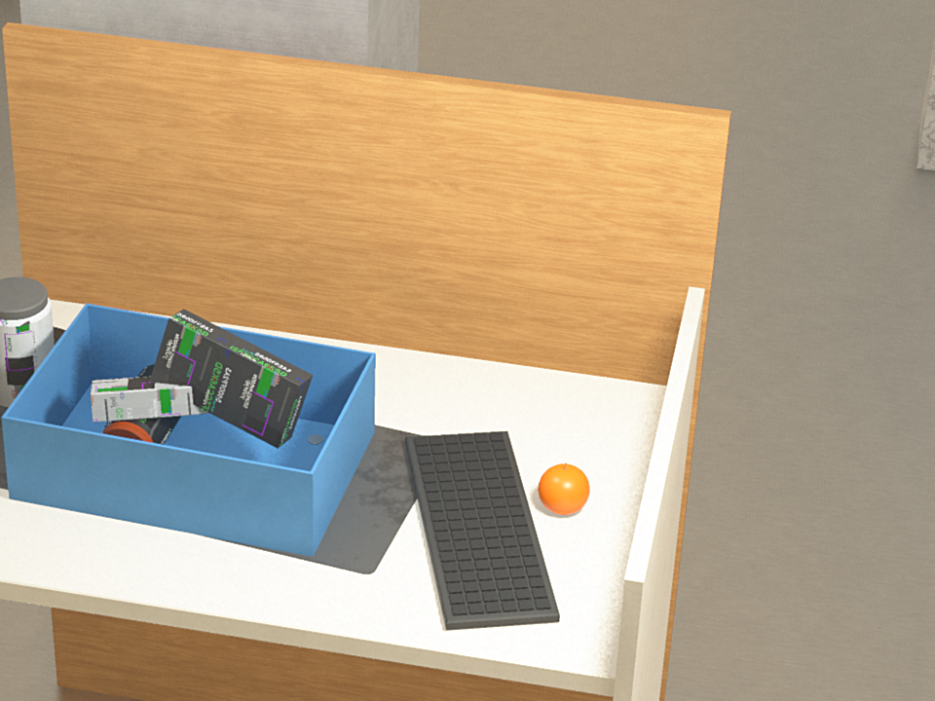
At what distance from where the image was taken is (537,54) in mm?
5726

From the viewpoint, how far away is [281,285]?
321.7 centimetres

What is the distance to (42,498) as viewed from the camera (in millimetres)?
2722

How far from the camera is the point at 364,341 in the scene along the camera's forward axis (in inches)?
127.61

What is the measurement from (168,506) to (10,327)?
32.9cm

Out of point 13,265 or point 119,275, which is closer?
point 119,275

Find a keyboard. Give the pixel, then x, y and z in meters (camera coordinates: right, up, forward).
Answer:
(480, 532), at (0.015, -0.214, 2.689)

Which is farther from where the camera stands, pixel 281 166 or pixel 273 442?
pixel 281 166

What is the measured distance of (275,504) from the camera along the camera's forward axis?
2.638 metres

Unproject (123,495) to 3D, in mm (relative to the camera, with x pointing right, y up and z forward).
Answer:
(-405, -170, 2688)

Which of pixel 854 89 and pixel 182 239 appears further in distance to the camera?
pixel 854 89

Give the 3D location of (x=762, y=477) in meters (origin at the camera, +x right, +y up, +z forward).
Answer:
(0.551, -0.238, 4.278)

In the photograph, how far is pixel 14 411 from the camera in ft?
8.839

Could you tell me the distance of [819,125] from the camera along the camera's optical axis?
215.11 inches

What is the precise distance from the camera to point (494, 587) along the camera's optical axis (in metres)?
2.605

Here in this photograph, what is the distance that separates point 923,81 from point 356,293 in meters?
2.855

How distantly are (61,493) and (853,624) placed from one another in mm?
1704

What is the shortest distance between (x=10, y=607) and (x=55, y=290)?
0.812 metres
